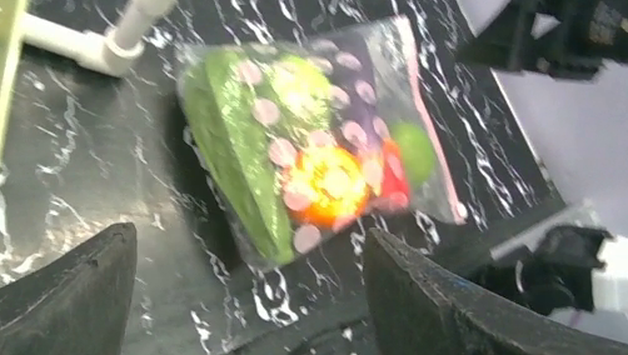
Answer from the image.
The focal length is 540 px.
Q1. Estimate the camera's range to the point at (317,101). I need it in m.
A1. Roughly 0.512 m from the viewpoint.

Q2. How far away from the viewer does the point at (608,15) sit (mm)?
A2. Roughly 434 mm from the viewpoint.

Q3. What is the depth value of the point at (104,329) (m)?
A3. Around 0.116 m.

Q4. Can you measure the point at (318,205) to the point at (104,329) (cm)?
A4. 35.7 cm

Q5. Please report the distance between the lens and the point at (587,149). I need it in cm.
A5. I'd say 84.7 cm.

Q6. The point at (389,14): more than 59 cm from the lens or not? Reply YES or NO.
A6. YES

